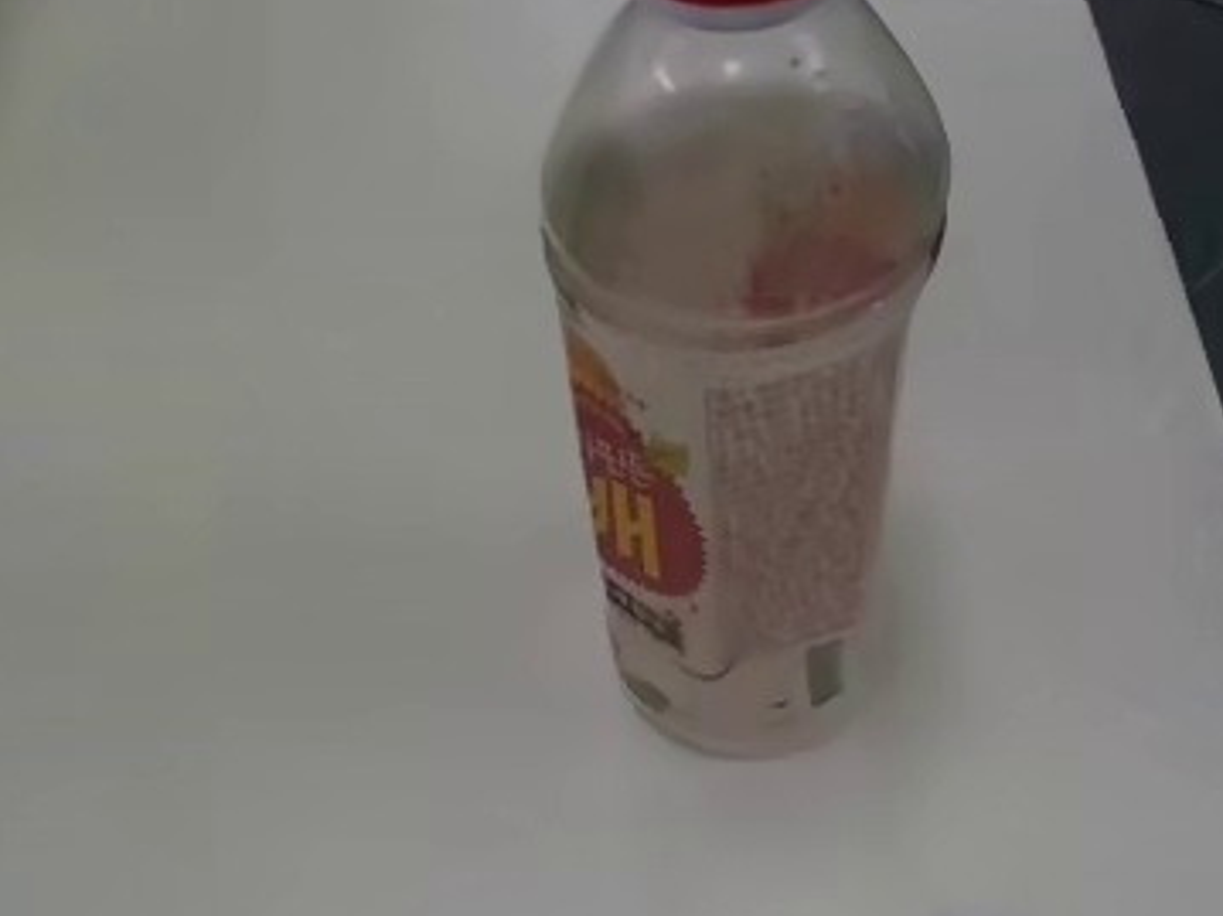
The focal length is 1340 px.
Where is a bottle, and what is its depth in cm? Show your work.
Position in the image: (740, 277)
Edge pixels: (543, 195), (929, 279)
Apparent size = √((929 − 543)² + (279 − 195)²) = 395 px
Actual size ≈ 6.4 cm
Distance from the camera = focal length × actual size ÷ apparent size = 1340 × 6.4 ÷ 395 = 21.7 cm
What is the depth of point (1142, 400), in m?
0.373
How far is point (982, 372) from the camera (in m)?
0.384
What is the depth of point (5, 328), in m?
0.439
